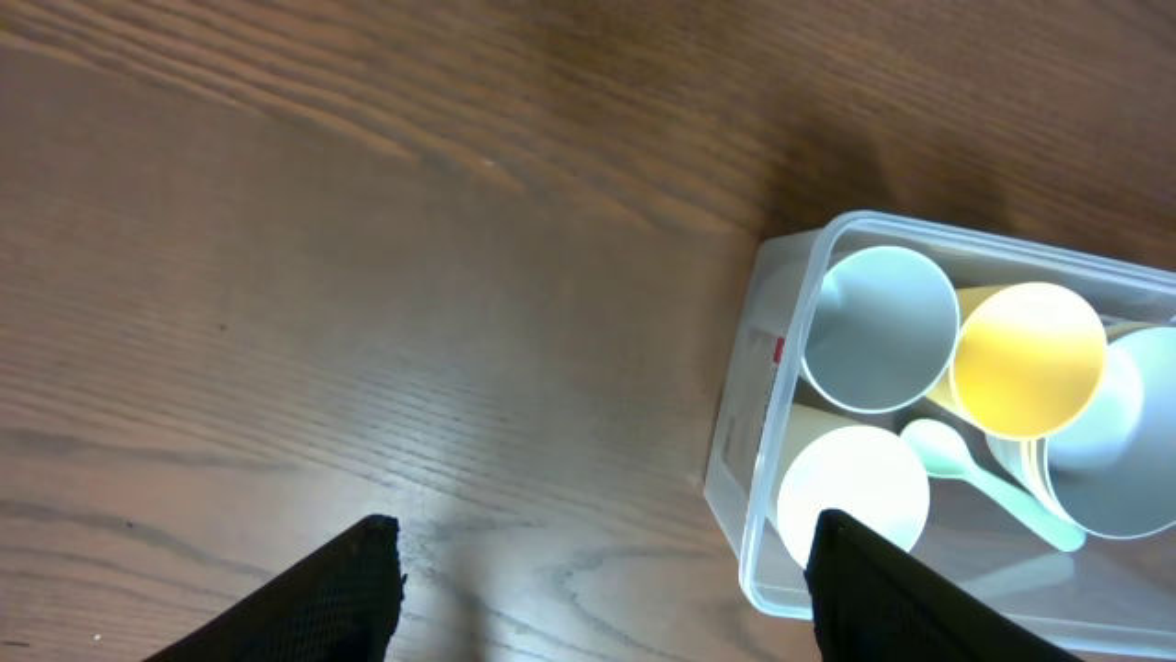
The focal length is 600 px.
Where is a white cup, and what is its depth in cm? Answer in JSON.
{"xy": [884, 331], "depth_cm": 31.1}
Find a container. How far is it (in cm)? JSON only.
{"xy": [1112, 622], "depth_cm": 33.7}
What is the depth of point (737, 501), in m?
0.288
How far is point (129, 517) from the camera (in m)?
0.326
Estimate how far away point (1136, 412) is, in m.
0.359
